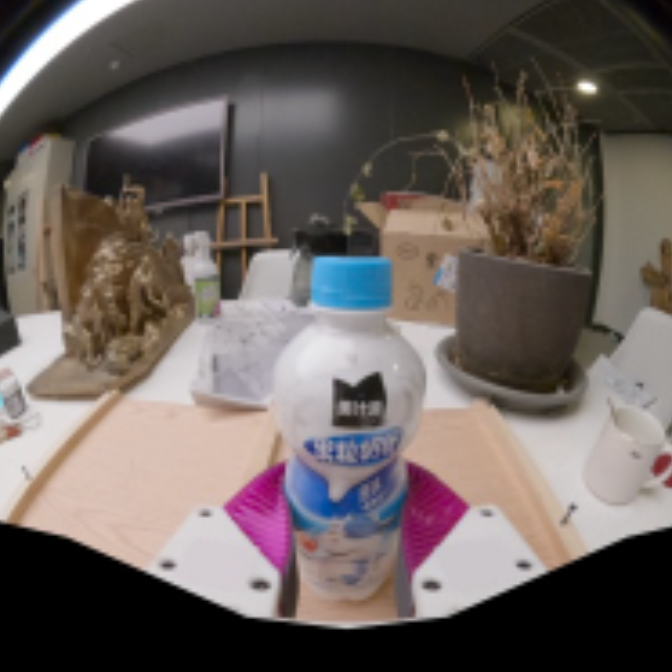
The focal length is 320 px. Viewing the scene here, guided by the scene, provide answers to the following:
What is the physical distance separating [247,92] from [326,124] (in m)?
0.756

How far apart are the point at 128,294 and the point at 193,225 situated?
200.5cm

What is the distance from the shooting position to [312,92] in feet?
6.382

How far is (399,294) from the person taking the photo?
74.5 centimetres

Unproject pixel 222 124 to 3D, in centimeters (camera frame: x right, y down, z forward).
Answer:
(-90.1, -164.1, 191.8)

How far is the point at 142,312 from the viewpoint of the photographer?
0.577 metres

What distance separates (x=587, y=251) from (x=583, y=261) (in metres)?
0.153

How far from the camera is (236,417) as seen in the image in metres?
0.384

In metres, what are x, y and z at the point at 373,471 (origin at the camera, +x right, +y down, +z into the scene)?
(0.012, 0.045, 0.098)

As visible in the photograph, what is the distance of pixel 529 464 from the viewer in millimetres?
261

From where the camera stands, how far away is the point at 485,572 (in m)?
0.058

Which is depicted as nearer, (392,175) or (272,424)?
(272,424)

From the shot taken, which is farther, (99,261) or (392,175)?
(392,175)

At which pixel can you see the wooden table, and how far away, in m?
(124, 464), 0.277 m

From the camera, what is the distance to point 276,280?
1793 mm

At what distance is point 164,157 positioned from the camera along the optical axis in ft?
6.423

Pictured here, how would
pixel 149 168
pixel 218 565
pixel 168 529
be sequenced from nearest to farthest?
pixel 218 565 < pixel 168 529 < pixel 149 168

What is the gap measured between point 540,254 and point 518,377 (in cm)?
17.9
